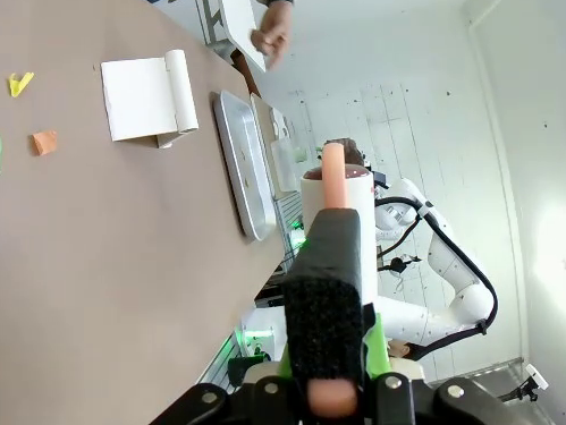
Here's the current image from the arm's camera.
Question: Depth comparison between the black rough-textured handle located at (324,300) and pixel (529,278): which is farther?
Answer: Pixel (529,278)

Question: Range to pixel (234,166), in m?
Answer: 0.881 m

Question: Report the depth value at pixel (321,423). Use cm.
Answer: 9.7 cm

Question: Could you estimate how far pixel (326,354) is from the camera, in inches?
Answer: 3.7 in

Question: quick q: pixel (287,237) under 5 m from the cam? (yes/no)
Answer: Yes

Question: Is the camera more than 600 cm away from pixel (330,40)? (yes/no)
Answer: No

